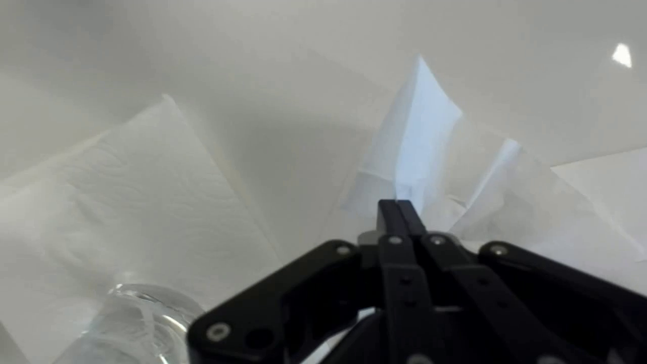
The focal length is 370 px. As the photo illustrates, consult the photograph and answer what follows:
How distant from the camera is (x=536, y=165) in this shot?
0.262 metres

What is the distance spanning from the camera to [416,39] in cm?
25.2

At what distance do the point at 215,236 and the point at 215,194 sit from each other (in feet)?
0.097

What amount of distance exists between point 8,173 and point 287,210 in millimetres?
192

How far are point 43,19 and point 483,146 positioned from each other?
1.012 ft

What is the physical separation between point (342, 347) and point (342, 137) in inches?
7.33

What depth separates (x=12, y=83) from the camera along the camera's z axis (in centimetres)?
24.9

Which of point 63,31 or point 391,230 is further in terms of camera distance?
point 63,31

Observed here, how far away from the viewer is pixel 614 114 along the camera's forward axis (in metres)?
0.260

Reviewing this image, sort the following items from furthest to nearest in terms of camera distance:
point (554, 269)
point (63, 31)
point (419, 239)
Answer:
1. point (63, 31)
2. point (419, 239)
3. point (554, 269)

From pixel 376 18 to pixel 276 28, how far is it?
0.222 feet

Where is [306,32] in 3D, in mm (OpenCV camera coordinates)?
(-13, -102, 251)

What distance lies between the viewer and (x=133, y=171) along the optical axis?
0.823 feet

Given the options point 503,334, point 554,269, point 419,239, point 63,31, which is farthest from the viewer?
point 63,31

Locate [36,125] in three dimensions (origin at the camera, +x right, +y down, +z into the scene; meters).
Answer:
(-0.196, -0.040, 0.251)

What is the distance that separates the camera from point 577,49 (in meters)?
0.256

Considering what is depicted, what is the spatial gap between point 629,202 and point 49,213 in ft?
1.319

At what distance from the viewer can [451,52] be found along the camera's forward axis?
0.254m

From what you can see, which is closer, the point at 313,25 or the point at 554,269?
the point at 554,269

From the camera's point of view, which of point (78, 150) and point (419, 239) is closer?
point (419, 239)

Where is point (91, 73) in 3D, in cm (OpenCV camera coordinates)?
(-15.8, -7.4, 24.9)

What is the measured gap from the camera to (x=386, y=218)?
148 millimetres

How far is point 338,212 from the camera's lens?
0.261 meters
